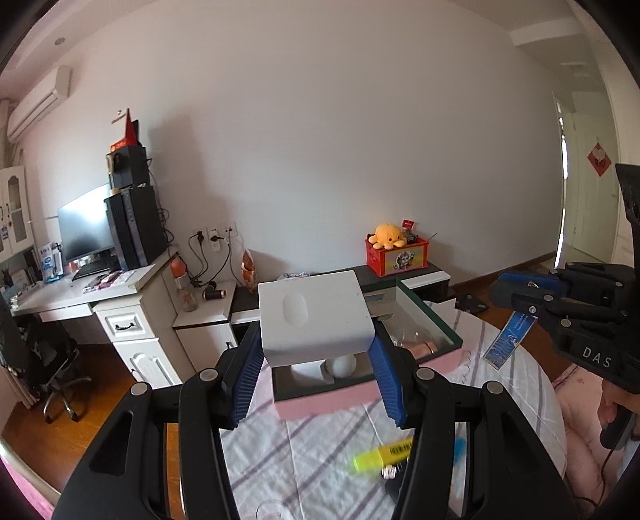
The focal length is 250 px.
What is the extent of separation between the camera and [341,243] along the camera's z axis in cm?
145.3

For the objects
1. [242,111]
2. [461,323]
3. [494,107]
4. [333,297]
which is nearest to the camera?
[333,297]

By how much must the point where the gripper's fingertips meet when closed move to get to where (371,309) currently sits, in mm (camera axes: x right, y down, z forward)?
(122, 64, 384)

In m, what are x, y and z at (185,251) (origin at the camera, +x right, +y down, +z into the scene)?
(-0.745, -0.067, 1.283)

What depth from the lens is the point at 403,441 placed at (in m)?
0.223

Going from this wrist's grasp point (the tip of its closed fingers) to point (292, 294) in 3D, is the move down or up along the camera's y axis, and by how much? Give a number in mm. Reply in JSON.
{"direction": "up", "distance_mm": 21}

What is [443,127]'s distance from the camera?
1312 mm

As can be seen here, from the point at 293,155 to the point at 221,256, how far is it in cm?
68.9

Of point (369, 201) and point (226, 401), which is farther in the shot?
point (369, 201)

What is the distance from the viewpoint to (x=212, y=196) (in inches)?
48.49

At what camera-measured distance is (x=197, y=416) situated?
0.054 metres

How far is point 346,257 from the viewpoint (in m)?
1.487

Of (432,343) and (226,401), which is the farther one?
(432,343)

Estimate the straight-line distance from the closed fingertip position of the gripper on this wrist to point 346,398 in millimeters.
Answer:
217

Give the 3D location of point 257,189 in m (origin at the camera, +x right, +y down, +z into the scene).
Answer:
(-0.309, -0.402, 1.266)

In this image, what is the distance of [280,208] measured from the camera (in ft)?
4.341

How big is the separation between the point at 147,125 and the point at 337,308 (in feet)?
5.099

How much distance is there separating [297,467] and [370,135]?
1.481m

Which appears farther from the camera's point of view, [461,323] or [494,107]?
[494,107]

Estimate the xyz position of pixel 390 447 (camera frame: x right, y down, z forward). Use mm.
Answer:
(89, 214, 218)

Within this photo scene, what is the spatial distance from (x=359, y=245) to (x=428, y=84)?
4.028ft

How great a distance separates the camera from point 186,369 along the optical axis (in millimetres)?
1055

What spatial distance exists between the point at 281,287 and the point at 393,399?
0.227 feet

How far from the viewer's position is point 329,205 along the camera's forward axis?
136.6cm

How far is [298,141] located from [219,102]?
511 mm

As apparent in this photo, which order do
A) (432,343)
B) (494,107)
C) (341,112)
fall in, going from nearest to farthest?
(432,343)
(341,112)
(494,107)

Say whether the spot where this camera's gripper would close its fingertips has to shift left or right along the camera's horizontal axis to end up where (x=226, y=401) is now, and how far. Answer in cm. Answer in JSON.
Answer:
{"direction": "left", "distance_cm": 2.8}
